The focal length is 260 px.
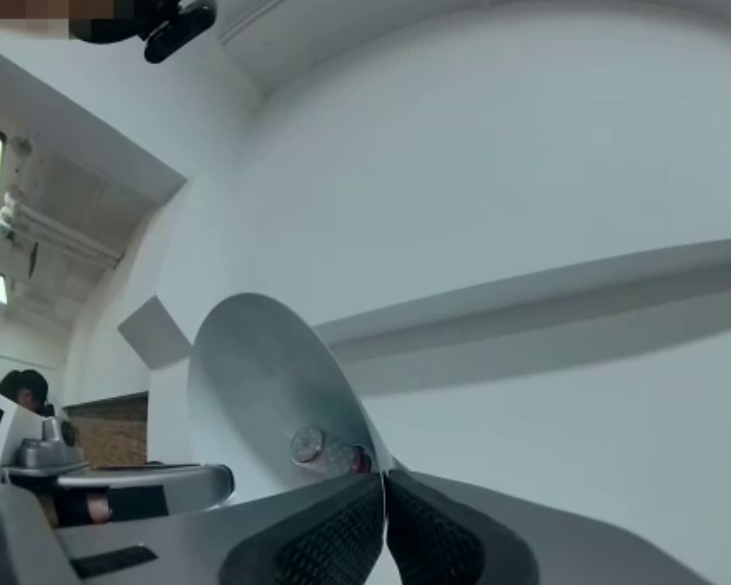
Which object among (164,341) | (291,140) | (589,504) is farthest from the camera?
(291,140)

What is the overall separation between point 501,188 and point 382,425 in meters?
0.590

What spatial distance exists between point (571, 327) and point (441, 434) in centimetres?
37.4

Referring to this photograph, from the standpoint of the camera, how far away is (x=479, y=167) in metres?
0.536

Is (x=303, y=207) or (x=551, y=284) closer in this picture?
(x=551, y=284)

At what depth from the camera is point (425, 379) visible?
1.843 ft

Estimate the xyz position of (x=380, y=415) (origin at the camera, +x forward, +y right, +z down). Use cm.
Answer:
(57.3, 3.4, 29.3)

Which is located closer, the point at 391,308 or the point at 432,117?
the point at 391,308

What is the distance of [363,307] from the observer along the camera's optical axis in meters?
0.519

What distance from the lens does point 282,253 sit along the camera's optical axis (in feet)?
2.335

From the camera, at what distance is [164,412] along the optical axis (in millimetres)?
698

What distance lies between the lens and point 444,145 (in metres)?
0.612

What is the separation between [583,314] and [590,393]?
174mm

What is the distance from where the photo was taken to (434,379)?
55.3 centimetres

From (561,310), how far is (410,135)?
1.959ft

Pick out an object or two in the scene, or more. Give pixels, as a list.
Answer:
- bulb (324, 451)

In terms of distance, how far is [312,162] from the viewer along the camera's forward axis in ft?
2.783

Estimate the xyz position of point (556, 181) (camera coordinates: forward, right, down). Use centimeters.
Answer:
(44.0, 37.2, -24.0)
